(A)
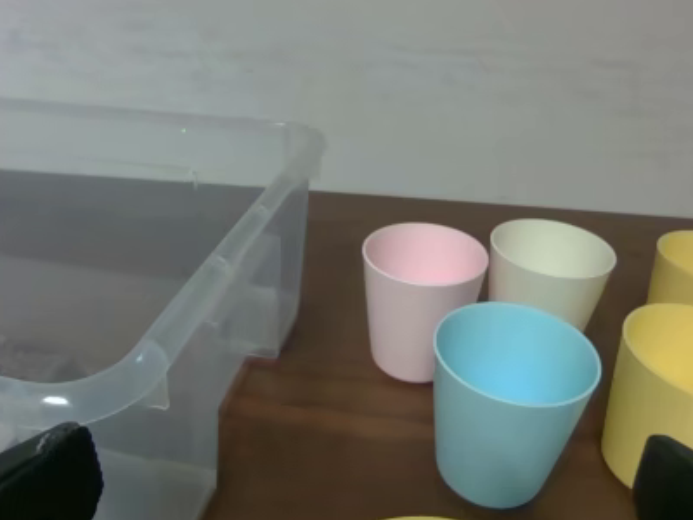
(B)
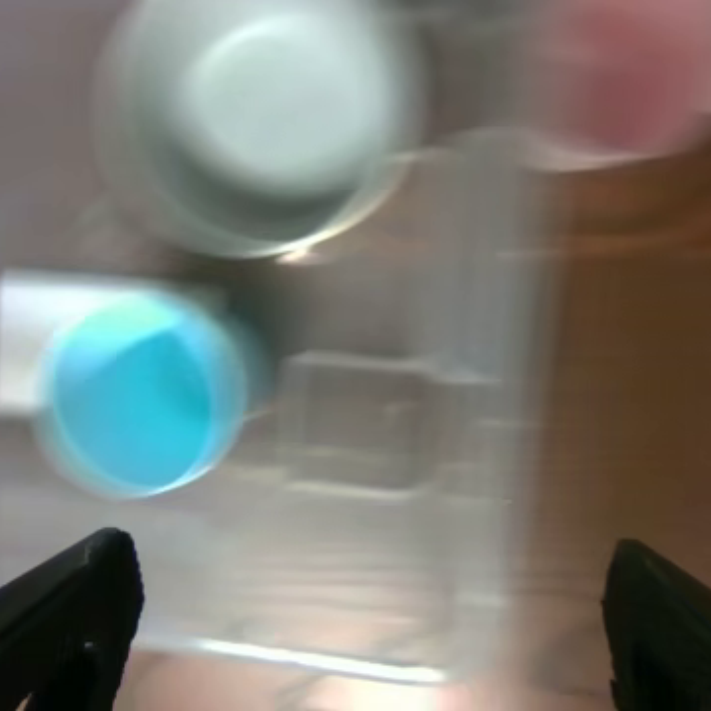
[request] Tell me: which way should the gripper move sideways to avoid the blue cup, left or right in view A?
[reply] Left.
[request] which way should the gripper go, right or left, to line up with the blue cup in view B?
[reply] Left.
